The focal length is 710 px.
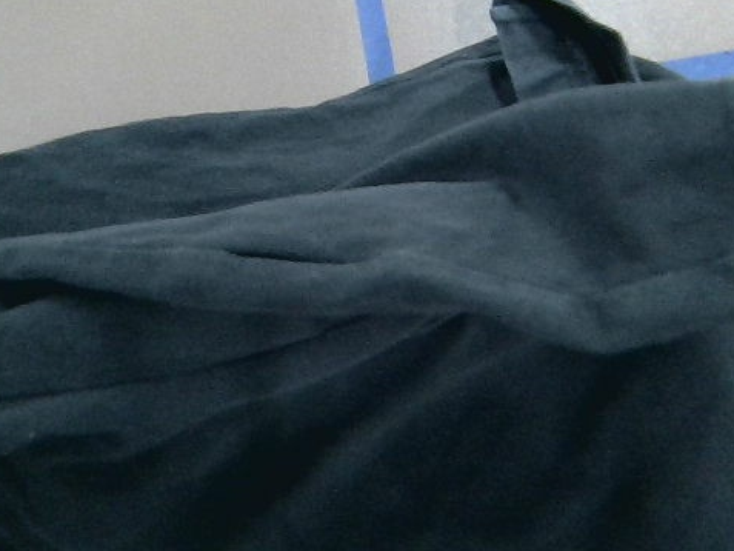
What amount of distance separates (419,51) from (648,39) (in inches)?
3.22

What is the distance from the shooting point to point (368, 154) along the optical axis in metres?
0.24

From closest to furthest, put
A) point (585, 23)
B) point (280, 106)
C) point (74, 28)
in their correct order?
1. point (585, 23)
2. point (280, 106)
3. point (74, 28)

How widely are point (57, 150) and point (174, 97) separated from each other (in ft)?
0.15

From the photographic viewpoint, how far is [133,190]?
251 mm

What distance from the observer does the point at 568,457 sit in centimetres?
21.4

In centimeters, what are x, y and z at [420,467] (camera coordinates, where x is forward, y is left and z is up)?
(21.8, -1.7, -5.9)

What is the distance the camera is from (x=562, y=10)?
9.67 inches

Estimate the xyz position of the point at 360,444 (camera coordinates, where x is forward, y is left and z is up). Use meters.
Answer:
(0.219, 0.002, -0.052)

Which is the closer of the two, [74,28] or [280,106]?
[280,106]

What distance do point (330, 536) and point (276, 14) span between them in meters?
0.19

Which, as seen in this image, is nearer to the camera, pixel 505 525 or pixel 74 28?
pixel 505 525

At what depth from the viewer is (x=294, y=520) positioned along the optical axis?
216 millimetres

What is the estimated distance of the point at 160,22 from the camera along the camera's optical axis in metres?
0.28

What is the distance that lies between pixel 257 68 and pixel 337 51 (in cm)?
3.1

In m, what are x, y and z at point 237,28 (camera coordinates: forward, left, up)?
(0.280, 0.050, 0.096)

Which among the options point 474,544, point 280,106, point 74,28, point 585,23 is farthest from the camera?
point 74,28

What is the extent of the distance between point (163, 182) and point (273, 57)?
0.07 metres

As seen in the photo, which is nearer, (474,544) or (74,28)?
(474,544)

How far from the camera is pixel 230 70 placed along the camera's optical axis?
27.3 centimetres

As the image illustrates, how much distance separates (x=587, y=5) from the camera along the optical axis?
10.54 inches

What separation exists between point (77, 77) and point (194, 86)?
48 mm

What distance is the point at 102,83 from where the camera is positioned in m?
0.28
